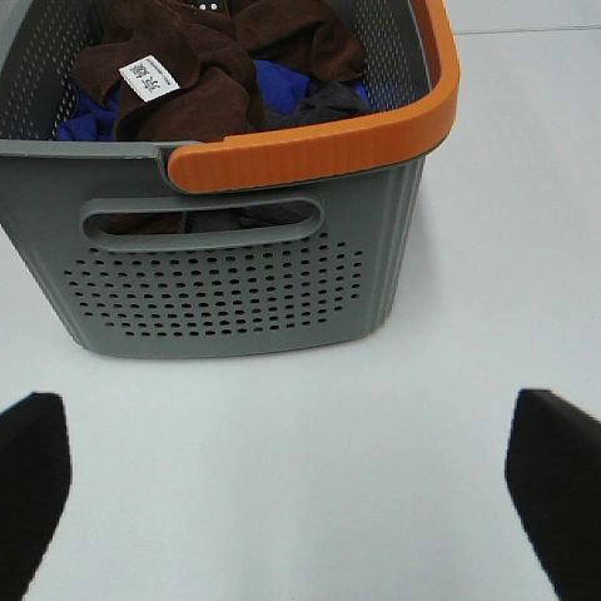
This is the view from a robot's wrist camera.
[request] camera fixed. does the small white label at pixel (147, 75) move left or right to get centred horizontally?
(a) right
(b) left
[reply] a
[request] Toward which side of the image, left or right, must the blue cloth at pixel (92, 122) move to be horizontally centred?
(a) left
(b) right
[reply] b
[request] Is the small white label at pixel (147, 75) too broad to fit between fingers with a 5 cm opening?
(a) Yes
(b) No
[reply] b
